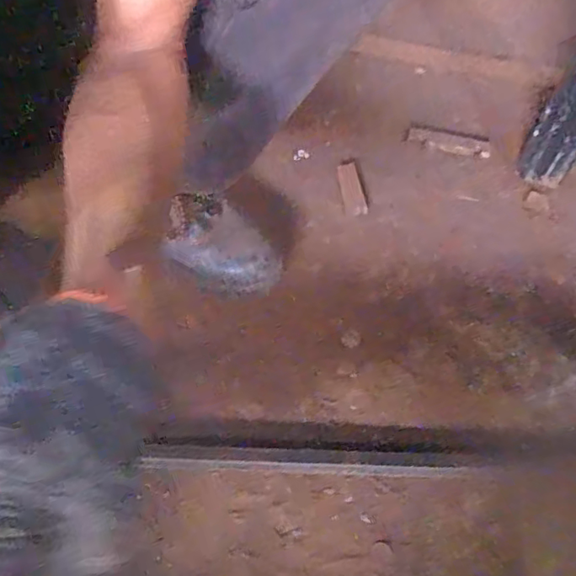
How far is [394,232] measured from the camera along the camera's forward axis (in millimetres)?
681

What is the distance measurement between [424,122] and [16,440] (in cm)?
70.8

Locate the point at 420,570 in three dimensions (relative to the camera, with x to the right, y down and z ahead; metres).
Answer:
(0.118, 0.251, 0.483)

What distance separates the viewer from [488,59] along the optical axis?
0.81 m

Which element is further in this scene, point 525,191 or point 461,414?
point 525,191

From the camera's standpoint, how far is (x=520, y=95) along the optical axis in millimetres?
769

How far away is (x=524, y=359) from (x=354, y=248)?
0.22 meters

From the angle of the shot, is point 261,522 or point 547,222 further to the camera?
point 547,222

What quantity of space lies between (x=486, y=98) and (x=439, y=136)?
0.304ft

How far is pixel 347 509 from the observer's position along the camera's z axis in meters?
0.51

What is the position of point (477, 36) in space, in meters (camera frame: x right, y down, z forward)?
(0.275, -0.366, 0.838)

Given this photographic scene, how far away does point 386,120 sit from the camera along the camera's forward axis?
2.495 feet

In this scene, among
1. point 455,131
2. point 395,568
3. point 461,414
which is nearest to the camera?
point 395,568

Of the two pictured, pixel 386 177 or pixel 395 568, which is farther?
pixel 386 177

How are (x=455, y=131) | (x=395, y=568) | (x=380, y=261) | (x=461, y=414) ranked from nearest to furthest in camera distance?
(x=395, y=568)
(x=461, y=414)
(x=380, y=261)
(x=455, y=131)

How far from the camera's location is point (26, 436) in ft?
0.54

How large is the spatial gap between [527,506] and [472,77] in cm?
56.6

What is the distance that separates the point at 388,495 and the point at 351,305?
20.9 centimetres

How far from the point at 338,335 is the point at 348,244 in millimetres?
124

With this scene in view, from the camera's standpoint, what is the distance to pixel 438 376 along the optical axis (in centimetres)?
57.8

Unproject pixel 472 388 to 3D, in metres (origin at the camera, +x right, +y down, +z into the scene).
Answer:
(0.192, 0.105, 0.578)

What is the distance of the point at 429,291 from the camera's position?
2.097 feet

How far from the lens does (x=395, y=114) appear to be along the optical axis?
0.77 m
